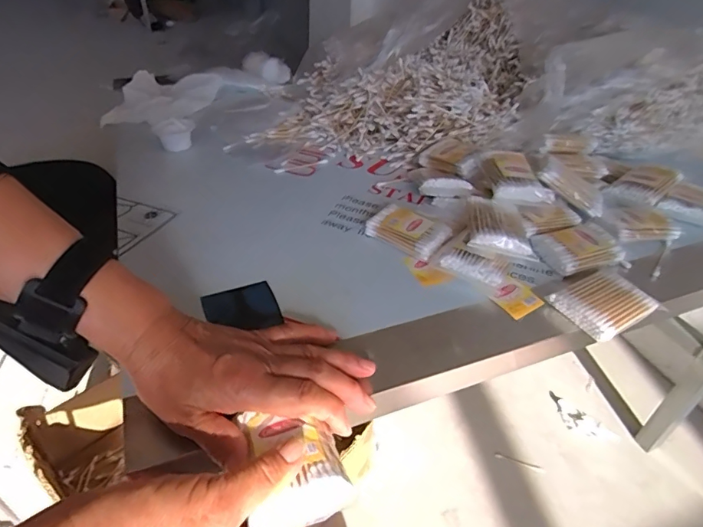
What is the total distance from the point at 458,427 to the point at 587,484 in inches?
8.59

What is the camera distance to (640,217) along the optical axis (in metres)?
0.498

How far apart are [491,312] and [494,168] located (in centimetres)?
17.5

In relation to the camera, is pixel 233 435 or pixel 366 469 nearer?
pixel 233 435

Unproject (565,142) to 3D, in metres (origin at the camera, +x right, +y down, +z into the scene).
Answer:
(0.260, -0.147, 0.564)

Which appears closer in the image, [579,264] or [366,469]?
[579,264]

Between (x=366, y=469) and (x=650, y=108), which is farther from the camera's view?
(x=366, y=469)

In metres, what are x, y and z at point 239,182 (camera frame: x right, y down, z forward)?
(-0.146, -0.105, 0.605)

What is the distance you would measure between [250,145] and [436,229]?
313 mm

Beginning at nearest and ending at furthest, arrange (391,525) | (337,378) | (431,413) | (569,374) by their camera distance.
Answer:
(337,378) → (391,525) → (431,413) → (569,374)

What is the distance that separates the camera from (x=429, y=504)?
0.722 metres

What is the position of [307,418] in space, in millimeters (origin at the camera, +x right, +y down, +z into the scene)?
(-28, 99, 297)

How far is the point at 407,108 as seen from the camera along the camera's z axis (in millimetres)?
615

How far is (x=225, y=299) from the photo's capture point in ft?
1.321

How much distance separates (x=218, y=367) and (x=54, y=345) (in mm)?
113

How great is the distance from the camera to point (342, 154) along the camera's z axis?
62.9cm

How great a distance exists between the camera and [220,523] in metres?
0.223

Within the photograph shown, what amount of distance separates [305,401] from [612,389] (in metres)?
0.824

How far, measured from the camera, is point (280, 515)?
25.4cm

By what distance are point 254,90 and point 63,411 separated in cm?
58.7

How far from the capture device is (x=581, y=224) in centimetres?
48.8

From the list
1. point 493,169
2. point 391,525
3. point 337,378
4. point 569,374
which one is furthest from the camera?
point 569,374

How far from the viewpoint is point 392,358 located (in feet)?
1.183
